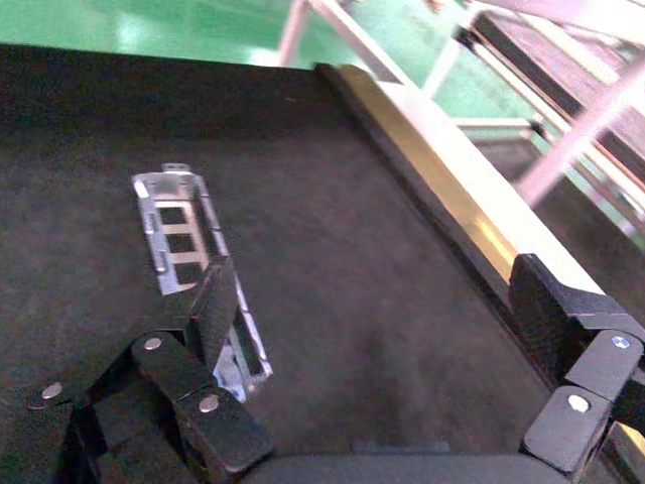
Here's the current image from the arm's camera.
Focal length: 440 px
Question: Compute the depth difference, the point at (370, 133) minus the point at (150, 258). Reply in plain English.
Answer: By about 16.4 cm.

Question: Camera-wise, the point at (426, 442) or the brass strip at (450, 191), which is closer? Reply in plain English.
Answer: The point at (426, 442), it seems.

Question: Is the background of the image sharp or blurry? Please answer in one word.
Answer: Blurry

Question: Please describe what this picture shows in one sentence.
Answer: A black two-fingered gripper is positioned above a dark surface on which a long, silvery frame with rectangular openings lies, with a green floor and pale tubular framing in the background.

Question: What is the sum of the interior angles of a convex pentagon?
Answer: The interior angles of a convex pentagon sum to 540 degrees.

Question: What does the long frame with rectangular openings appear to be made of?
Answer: Silvery metal

Question: Find the distance between the brass strip at (450, 191) and the point at (378, 212). Reply in plain English.
Answer: Around 9.0 cm.

